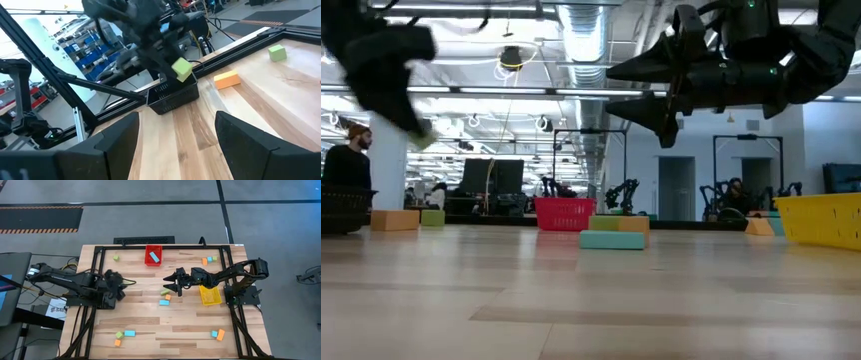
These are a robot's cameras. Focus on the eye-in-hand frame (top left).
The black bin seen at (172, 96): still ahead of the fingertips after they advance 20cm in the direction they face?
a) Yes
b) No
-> a
